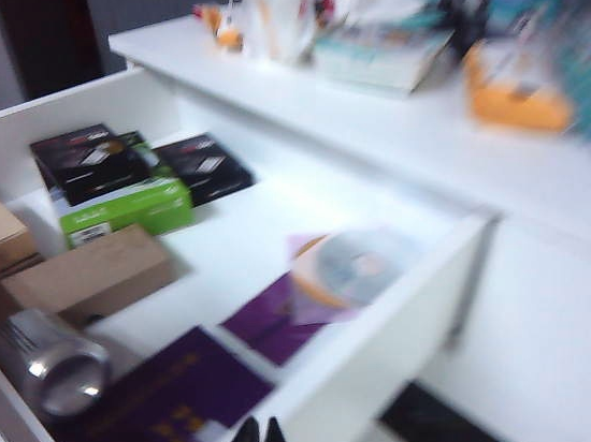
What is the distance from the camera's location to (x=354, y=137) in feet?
1.579

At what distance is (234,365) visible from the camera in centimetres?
42.5

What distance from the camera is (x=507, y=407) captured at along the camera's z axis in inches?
19.74

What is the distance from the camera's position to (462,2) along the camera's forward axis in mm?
699

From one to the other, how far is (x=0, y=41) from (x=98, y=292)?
72.89 inches

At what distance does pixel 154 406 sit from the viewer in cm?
39.3

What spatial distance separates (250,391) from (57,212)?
31.9 cm

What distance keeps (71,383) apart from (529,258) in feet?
1.239

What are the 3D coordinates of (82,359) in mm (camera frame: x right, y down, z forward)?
(-161, 105, 372)

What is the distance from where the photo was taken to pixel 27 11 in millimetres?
1687

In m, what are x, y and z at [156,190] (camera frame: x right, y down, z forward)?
(-0.168, -0.037, 0.595)

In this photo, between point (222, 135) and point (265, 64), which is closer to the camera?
point (265, 64)

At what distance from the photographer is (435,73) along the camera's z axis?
2.005 ft

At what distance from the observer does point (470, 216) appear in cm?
43.1

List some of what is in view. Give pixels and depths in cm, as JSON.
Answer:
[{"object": "can", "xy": [47, 365], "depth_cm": 35.7}, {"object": "brown carton", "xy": [88, 274], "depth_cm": 50.5}, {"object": "green box", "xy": [128, 212], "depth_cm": 56.7}]

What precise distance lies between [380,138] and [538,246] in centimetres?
17.3

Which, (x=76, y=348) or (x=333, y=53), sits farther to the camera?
(x=333, y=53)

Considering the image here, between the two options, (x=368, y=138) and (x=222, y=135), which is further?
(x=222, y=135)
